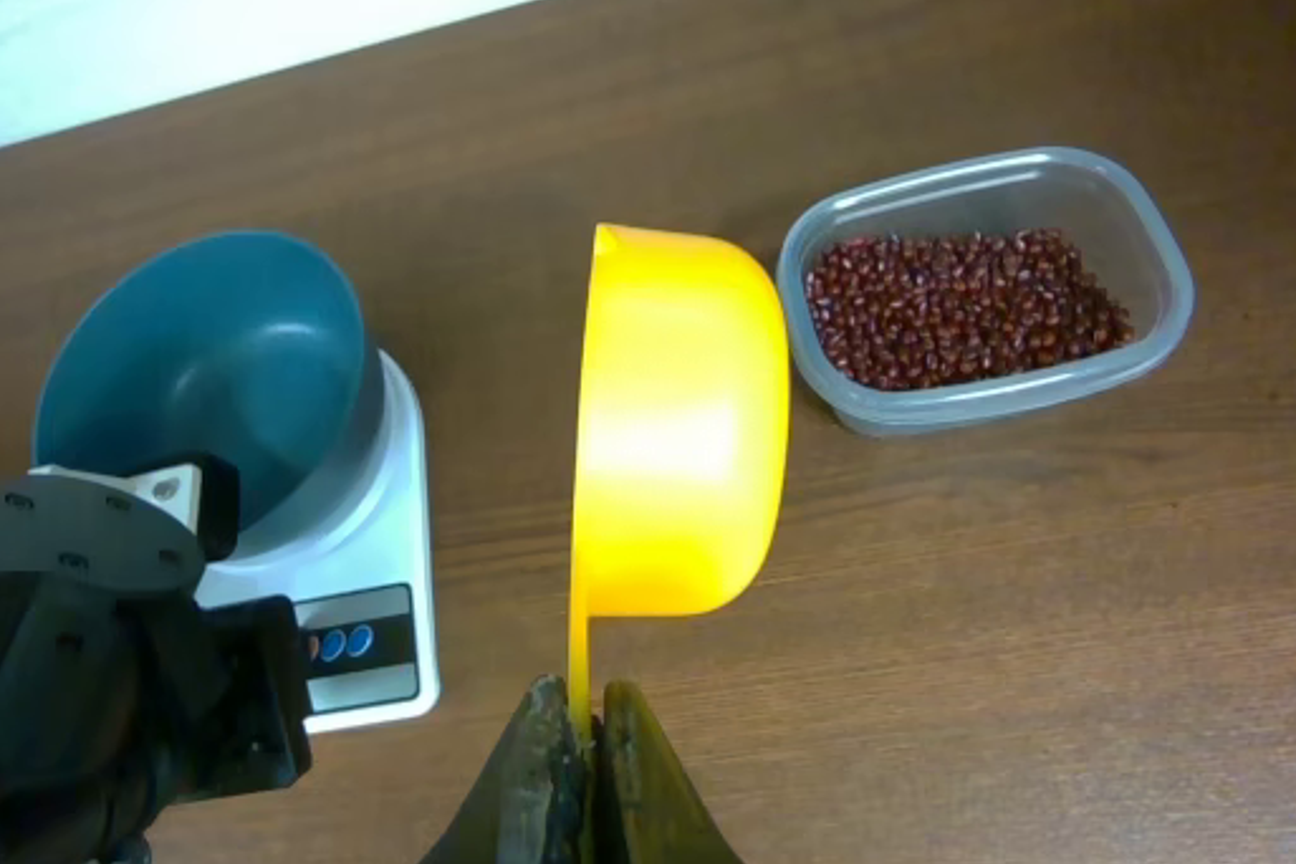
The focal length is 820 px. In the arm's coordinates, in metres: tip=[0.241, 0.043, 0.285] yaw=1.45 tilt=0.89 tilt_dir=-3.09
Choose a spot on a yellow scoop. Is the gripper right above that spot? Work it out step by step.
Yellow scoop: at (675, 433)
Going straight down, the gripper lands at: (735, 784)
Gap right in the image ≈ 0.012 m (measured in the arm's xy plane; from this camera angle, the point appears left of the landing spot)
Gap up in the image ≈ 0.033 m
Image right, in the arm's axes = (cos(yaw), sin(yaw)) = (cos(1.45), sin(1.45)) = (0.121, 0.993)
Image up, in the arm's axes = (-sin(yaw), cos(yaw)) = (-0.993, 0.121)
Move = gap right × image right + gap up × image up = 0.012 × (0.121, 0.993) + 0.033 × (-0.993, 0.121) = (-0.031, 0.016) m
Target = tip + move = (0.241, 0.043) + (-0.031, 0.016) = (0.210, 0.059) m
Length of the move = √((-0.031)² + 0.016²) = 0.035 m
Lined up (within 0.02 m)? 0.035 ≥ 0.02, so no
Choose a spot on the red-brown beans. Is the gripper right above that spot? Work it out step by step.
Red-brown beans: at (968, 306)
Going straight down, the gripper lands at: (735, 784)
Gap right in the image ≈ 0.123 m
Gap up in the image ≈ 0.203 m
Image right, in the arm's axes = (cos(yaw), sin(yaw)) = (cos(1.45), sin(1.45)) = (0.121, 0.993)
Image up, in the arm's axes = (-sin(yaw), cos(yaw)) = (-0.993, 0.121)
Move = gap right × image right + gap up × image up = 0.123 × (0.121, 0.993) + 0.203 × (-0.993, 0.121) = (-0.187, 0.147) m
Target = tip + move = (0.241, 0.043) + (-0.187, 0.147) = (0.054, 0.190) m
Length of the move = √((-0.187)² + 0.147²) = 0.238 m
Lined up (within 0.02 m)? 0.238 ≥ 0.02, so no
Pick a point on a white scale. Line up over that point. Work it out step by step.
White scale: at (395, 511)
Going straight down, the gripper lands at: (735, 784)
Gap right in the image ≈ -0.162 m
Gap up in the image ≈ 0.127 m
Image right, in the arm's axes = (cos(yaw), sin(yaw)) = (cos(1.45), sin(1.45)) = (0.121, 0.993)
Image up, in the arm's axes = (-sin(yaw), cos(yaw)) = (-0.993, 0.121)
Move = gap right × image right + gap up × image up = -0.162 × (0.121, 0.993) + 0.127 × (-0.993, 0.121) = (-0.146, -0.145) m
Target = tip + move = (0.241, 0.043) + (-0.146, -0.145) = (0.095, -0.102) m
Length of the move = √((-0.146)² + (-0.145)²) = 0.206 m
Lined up before moving (within 0.02 m)? 0.206 ≥ 0.02, so no
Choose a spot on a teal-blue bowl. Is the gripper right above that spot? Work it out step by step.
Teal-blue bowl: at (195, 367)
Going straight down, the gripper lands at: (735, 784)
Gap right in the image ≈ -0.277 m
Gap up in the image ≈ 0.207 m
Image right, in the arm's axes = (cos(yaw), sin(yaw)) = (cos(1.45), sin(1.45)) = (0.121, 0.993)
Image up, in the arm's axes = (-sin(yaw), cos(yaw)) = (-0.993, 0.121)
Move = gap right × image right + gap up × image up = -0.277 × (0.121, 0.993) + 0.207 × (-0.993, 0.121) = (-0.239, -0.250) m
Target = tip + move = (0.241, 0.043) + (-0.239, -0.250) = (0.002, -0.207) m
Length of the move = √((-0.239)² + (-0.250)²) = 0.346 m
Lined up (within 0.02 m)? 0.346 ≥ 0.02, so no
